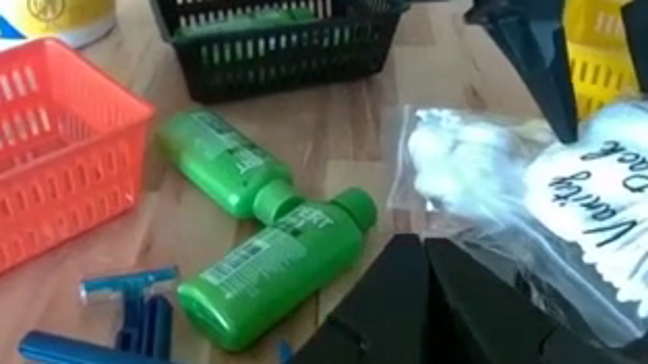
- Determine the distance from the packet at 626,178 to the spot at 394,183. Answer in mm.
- About 127 mm
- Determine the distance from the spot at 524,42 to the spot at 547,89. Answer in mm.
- About 24 mm
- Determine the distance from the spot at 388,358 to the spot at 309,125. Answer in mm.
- About 355 mm
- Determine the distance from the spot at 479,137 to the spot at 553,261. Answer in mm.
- About 102 mm
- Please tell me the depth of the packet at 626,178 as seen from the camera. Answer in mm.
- About 277 mm
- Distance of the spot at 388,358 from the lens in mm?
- About 67 mm
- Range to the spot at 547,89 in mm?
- About 299 mm
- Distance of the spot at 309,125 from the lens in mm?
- About 418 mm
